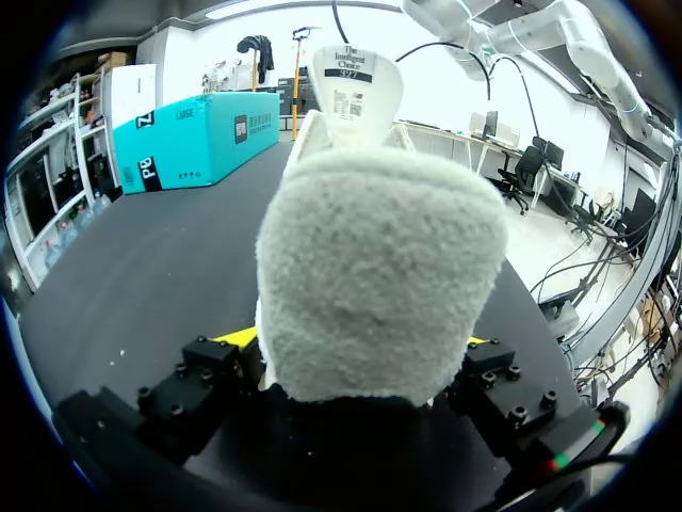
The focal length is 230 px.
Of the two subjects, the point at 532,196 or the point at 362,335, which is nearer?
the point at 362,335

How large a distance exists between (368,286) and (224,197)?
11.91 inches

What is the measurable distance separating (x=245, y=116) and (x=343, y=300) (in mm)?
480

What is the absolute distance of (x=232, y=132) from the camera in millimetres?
339

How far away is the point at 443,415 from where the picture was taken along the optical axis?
0.086m

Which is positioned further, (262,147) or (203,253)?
(262,147)

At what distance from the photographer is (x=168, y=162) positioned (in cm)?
27.6

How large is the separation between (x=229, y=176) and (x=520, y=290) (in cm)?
45.6

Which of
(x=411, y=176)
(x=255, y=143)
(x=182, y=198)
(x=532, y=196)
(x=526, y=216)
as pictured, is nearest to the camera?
(x=411, y=176)

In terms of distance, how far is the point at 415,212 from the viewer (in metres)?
0.042

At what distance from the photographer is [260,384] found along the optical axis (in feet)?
0.276

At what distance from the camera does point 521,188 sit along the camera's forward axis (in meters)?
2.156

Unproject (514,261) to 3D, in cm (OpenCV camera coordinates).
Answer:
(143.2, 9.4, 152.5)

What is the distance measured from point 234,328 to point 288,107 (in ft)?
9.236

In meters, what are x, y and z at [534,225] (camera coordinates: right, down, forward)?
(2.474, -0.332, 2.170)

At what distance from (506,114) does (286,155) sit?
3.802 m

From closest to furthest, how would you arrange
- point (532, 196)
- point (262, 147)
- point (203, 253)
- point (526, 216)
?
1. point (203, 253)
2. point (262, 147)
3. point (526, 216)
4. point (532, 196)

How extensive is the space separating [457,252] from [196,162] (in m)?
0.387

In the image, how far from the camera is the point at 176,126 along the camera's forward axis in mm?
240

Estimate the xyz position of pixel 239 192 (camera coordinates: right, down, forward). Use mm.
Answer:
(-155, -84, 291)

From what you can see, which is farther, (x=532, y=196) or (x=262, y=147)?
(x=532, y=196)

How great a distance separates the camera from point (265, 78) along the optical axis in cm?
189.2

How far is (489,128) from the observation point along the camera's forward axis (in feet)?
7.360
